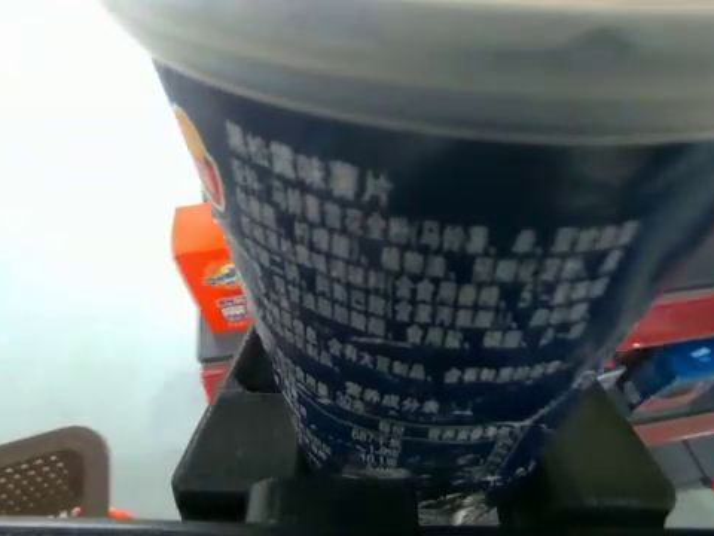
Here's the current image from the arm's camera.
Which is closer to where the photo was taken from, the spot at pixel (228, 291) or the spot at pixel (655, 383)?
spot at pixel (228, 291)
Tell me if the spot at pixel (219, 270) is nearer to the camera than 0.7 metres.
yes
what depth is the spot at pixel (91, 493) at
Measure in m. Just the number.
0.343
